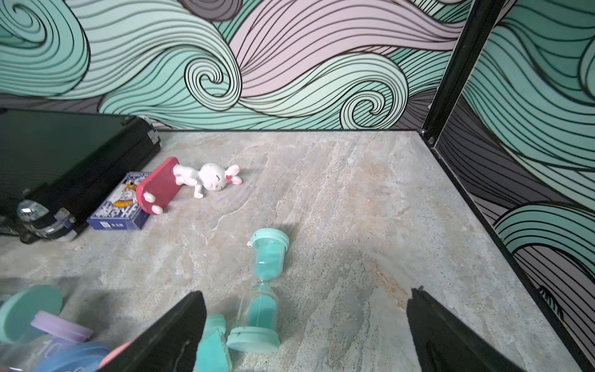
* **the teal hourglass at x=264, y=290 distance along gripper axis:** 8.0 cm
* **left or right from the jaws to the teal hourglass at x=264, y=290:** left
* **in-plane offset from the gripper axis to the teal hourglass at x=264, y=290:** left: 3.9 cm, then down: 9.4 cm
